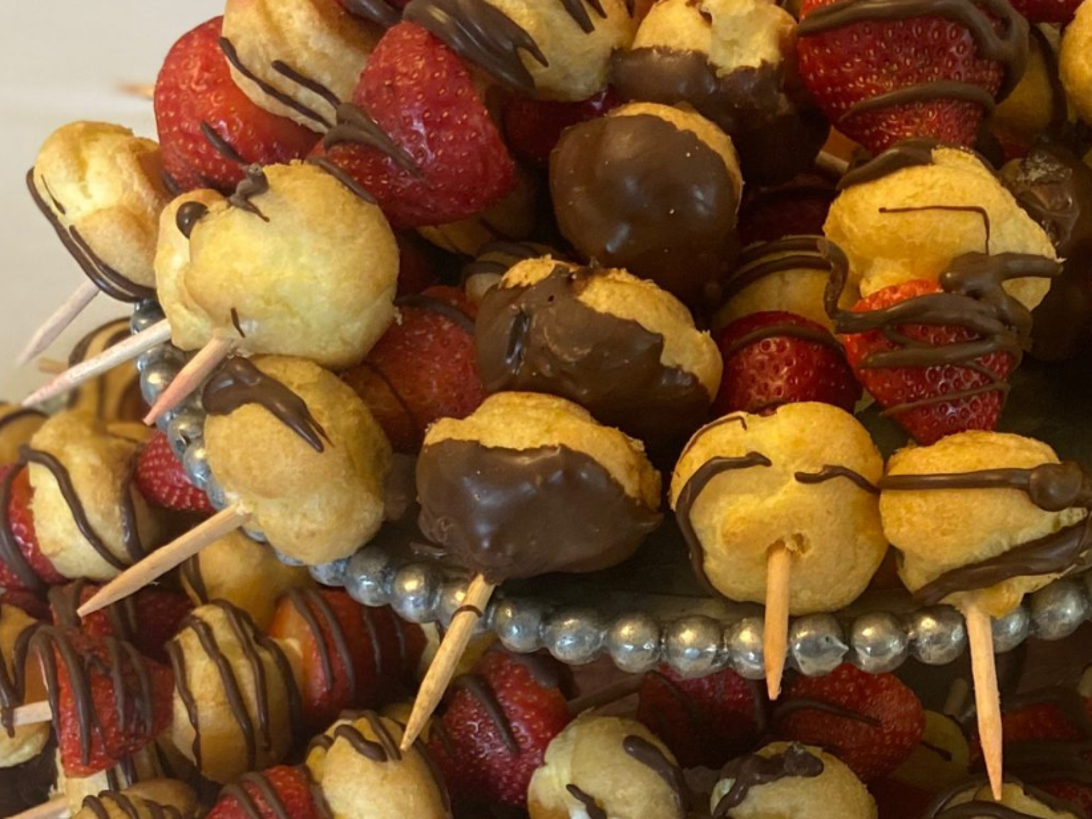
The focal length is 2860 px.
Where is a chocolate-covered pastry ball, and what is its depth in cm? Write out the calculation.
Location: (533, 489)
Edge pixels: (417, 477), (662, 499)
Size in pixels = sqrt((662 - 417)^2 + (499 - 477)^2) = 246 px
Physical size: about 3.8 cm
Distance from the camera = focal length * physical size / size in pixels = 2860 * 3.8 / 246 = 44.2 cm
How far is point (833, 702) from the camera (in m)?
0.516
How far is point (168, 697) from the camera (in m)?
0.517
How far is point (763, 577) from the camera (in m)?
0.446
